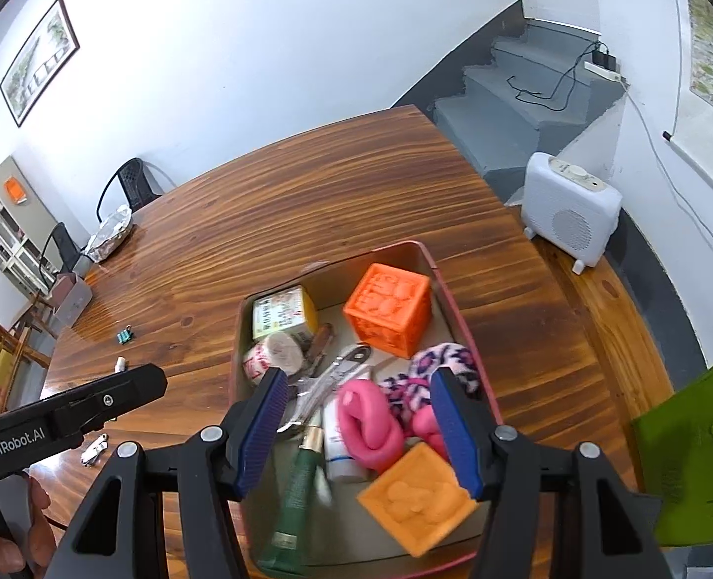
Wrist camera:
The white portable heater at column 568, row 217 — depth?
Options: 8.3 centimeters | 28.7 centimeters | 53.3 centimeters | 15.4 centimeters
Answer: 53.3 centimeters
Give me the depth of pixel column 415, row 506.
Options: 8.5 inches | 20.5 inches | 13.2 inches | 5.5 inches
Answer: 5.5 inches
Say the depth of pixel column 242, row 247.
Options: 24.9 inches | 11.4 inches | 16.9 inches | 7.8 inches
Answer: 16.9 inches
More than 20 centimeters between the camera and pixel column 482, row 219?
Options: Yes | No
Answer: Yes
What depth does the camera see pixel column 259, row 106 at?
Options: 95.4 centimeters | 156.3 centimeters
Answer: 156.3 centimeters
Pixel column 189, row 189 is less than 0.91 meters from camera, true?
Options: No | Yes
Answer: Yes
